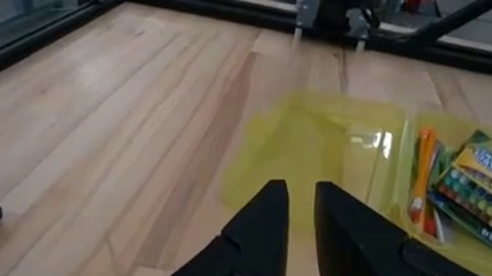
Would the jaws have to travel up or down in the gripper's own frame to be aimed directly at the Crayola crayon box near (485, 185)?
down

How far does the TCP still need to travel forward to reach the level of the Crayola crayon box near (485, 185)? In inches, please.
9.5

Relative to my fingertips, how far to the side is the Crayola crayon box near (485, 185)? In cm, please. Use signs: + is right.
+17.8

